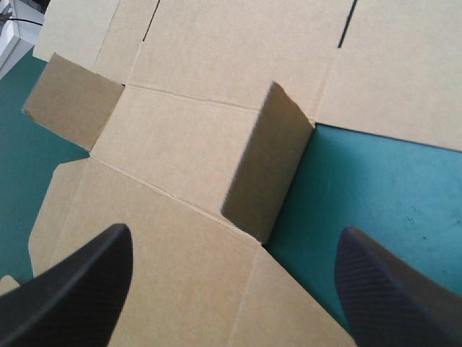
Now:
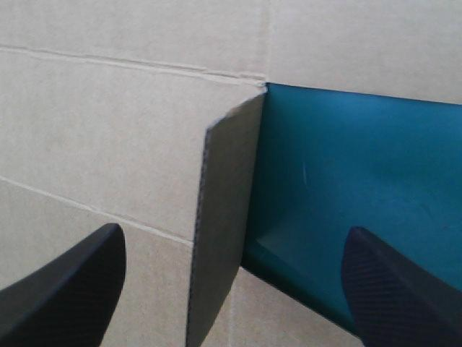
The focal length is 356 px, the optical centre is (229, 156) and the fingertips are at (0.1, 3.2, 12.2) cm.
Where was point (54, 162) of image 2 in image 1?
[159, 162]
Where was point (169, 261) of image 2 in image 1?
[211, 241]
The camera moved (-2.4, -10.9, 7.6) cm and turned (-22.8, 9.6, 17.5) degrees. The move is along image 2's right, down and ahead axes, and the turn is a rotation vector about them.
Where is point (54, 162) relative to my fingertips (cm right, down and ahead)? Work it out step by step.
Match in image 1: (159, 162)
Lens distortion: small
Corrected for the turn = (159, 162) rotated by (22.8, -9.6, -17.5) degrees = (70, 46)
Disparity in y = 46 - 162 = -116 px
Pixels from centre = 46 - 156 = -110 px
Depth = (focal length * move down - pixels from centre * move ahead) / disparity = (356 * (-10.9) - (-110) * 7.6) / (-116) = (-3880.4 - (-836)) / (-116) = -3044.4 / (-116) = 26.2 cm
Right of the camera = (x - centre x) * depth / focal length = (54 - 229) * 26.2 / 356 = -12.9 cm
Down from the camera = (y - centre y) * depth / focal length = (162 - 156) * 26.2 / 356 = 0.4 cm
From the fingertips = (right, down, depth) - fingertips = (-12.9, 0.4, 26.2) - (0.1, 3.2, 12.2) = (-13.0, -2.8, 14.0) cm
Would the fingertips close on that exact spot? no
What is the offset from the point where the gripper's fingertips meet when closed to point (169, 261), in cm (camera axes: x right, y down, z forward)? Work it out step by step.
Match in image 1: (211, 241)
Lens distortion: small
Corrected for the turn = (211, 241) rotated by (22.8, -9.6, -17.5) degrees = (156, 110)
Disparity in y = 110 - 261 = -151 px
Pixels from centre = 110 - 156 = -46 px
Depth = (focal length * move down - pixels from centre * move ahead) / disparity = (356 * (-10.9) - (-46) * 7.6) / (-151) = (-3880.4 - (-349.6)) / (-151) = -3530.8 / (-151) = 23.4 cm
Right of the camera = (x - centre x) * depth / focal length = (169 - 229) * 23.4 / 356 = -3.9 cm
Down from the camera = (y - centre y) * depth / focal length = (261 - 156) * 23.4 / 356 = 6.9 cm
From the fingertips = (right, down, depth) - fingertips = (-3.9, 6.9, 23.4) - (0.1, 3.2, 12.2) = (-4.0, 3.7, 11.2) cm
Would the fingertips close on that exact spot? no
